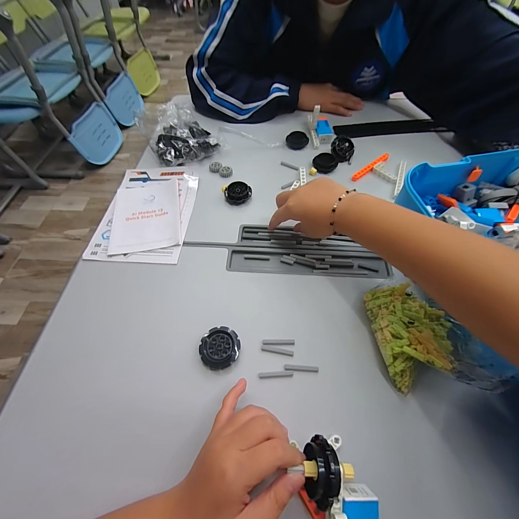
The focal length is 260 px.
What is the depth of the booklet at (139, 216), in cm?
43.5
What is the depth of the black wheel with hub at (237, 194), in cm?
46.1
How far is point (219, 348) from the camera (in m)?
0.31
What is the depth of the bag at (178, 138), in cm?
53.2
